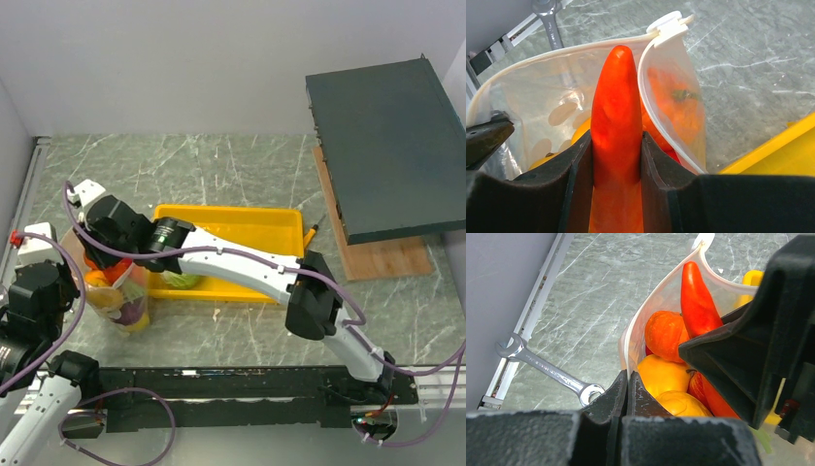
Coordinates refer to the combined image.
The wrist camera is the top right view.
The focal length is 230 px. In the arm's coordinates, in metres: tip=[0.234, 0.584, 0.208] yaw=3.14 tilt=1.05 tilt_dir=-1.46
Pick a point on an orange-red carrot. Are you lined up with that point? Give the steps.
Orange-red carrot: at (617, 102)
Where the gripper would land, going straight down: (618, 134)
Error right in the image ≈ 0.010 m
Error up in the image ≈ 0.013 m
Image right, in the arm's axes = (cos(yaw), sin(yaw)) = (cos(3.14), sin(3.14)) = (-1.000, 0.002)
Image up, in the arm's axes = (-sin(yaw), cos(yaw)) = (-0.002, -1.000)
Move = error right · image right + error up · image up = 0.010 · (-1.000, 0.002) + 0.013 · (-0.002, -1.000) = (-0.010, -0.013) m
Target = tip + move = (0.234, 0.584) + (-0.010, -0.013) = (0.224, 0.571) m
Distance to move = √((-0.010)² + (-0.013)²) = 0.016 m
Lined up (within 0.02 m)? 0.016 < 0.02, so yes
